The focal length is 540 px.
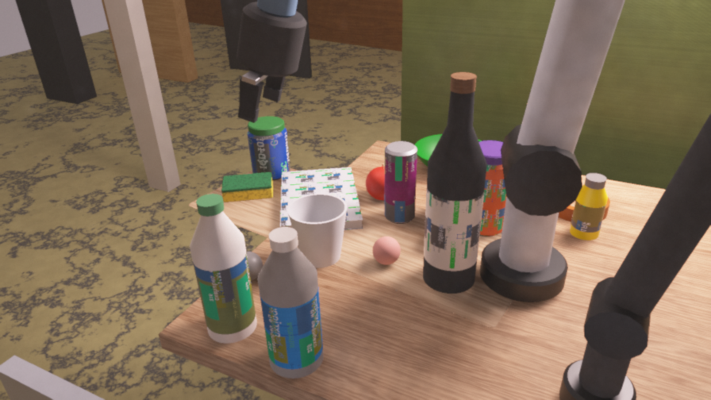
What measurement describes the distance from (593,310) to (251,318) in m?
0.41

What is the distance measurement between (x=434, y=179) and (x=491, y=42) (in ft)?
2.07

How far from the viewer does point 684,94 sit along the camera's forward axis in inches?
42.06

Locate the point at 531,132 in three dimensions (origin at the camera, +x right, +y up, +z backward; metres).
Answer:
(0.214, 0.083, -0.652)

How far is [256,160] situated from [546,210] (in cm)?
58.3

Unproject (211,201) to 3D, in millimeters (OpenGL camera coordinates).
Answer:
(-165, -1, -615)

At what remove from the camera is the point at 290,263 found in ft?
1.87

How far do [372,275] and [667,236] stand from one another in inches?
16.88

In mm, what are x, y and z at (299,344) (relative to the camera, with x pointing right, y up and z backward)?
(-63, -164, -607)

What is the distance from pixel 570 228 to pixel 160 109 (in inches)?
72.05

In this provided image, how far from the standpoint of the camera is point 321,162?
2.60m

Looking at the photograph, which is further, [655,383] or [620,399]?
[655,383]

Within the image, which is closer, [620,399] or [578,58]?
[620,399]

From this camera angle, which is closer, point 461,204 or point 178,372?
point 461,204

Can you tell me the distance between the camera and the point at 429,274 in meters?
0.76

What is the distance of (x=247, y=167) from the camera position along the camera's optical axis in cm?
257.9

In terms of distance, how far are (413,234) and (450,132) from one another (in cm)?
26.7

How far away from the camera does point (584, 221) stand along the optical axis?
2.790 feet

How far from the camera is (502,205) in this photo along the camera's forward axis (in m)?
0.85

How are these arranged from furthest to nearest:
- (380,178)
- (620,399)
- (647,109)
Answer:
(647,109) > (380,178) > (620,399)

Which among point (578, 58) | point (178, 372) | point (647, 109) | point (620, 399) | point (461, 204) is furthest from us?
point (178, 372)

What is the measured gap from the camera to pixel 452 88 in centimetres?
64.2

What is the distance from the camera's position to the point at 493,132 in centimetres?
128.3
